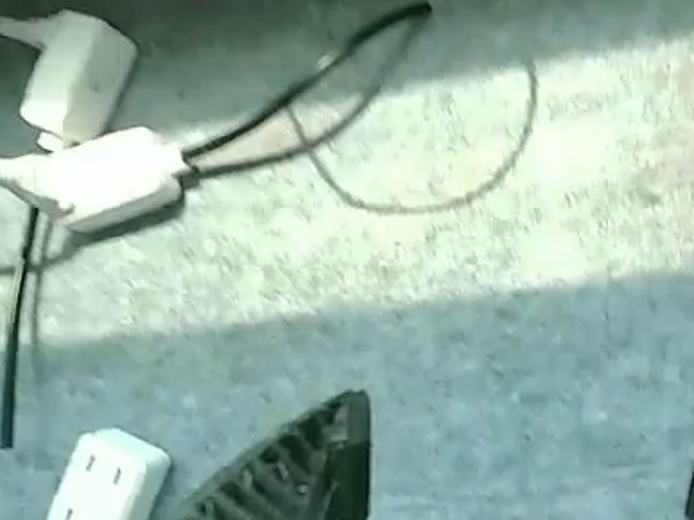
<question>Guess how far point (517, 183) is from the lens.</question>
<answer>About 12.0 inches.</answer>
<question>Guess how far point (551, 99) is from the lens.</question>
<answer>About 12.1 inches.</answer>
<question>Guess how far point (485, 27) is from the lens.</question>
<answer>About 12.6 inches.</answer>
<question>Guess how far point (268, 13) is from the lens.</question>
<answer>About 13.6 inches.</answer>
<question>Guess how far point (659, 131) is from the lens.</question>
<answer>About 11.7 inches.</answer>
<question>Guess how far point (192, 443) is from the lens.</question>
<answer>About 12.6 inches.</answer>
